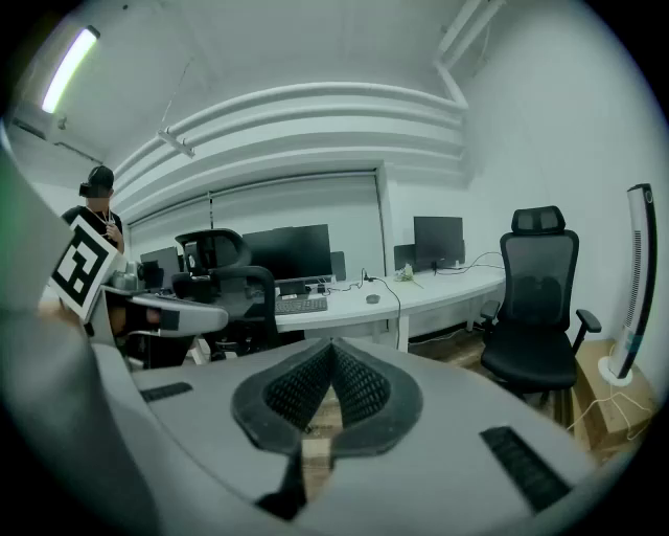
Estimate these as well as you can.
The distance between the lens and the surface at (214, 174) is 1.15 m.
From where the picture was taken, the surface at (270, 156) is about 1.20 m away.
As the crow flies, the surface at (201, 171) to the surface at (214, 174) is 0.20 m.
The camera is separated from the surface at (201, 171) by 1.14 m.
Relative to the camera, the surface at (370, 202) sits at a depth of 1.47 m.
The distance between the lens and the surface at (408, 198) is 1.31 m.
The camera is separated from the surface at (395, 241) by 1.31 m.
